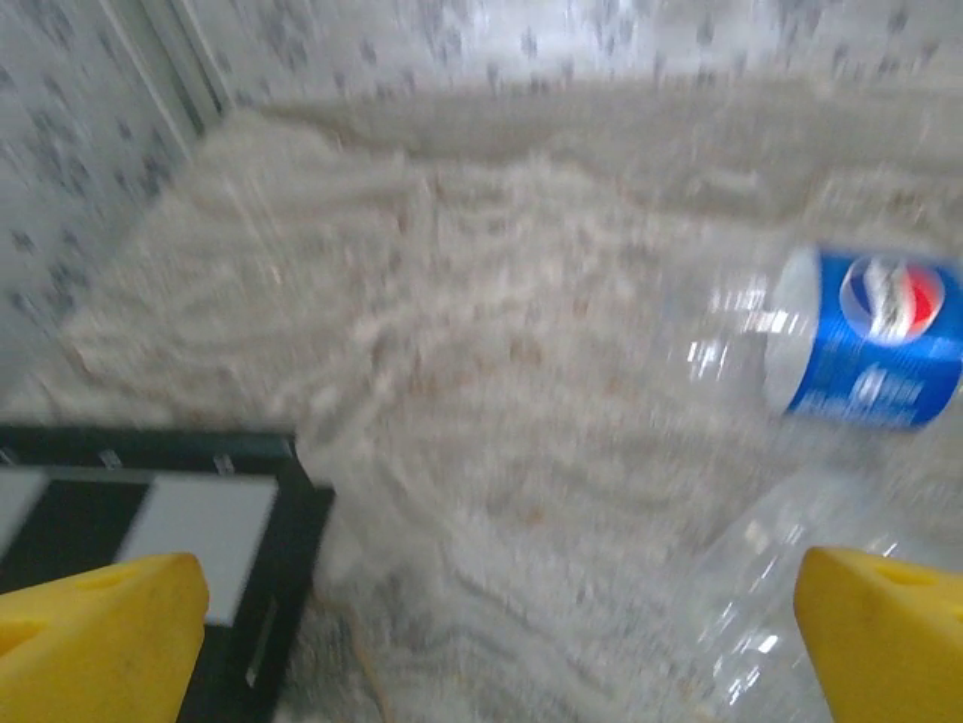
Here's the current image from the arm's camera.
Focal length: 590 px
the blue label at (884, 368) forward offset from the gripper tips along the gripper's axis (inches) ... 3.5
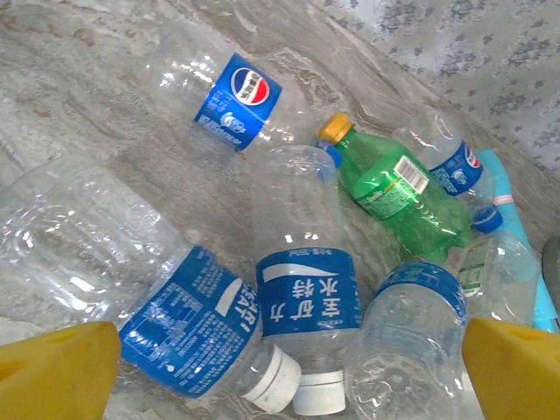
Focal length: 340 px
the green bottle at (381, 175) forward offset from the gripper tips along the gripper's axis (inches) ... 7.6
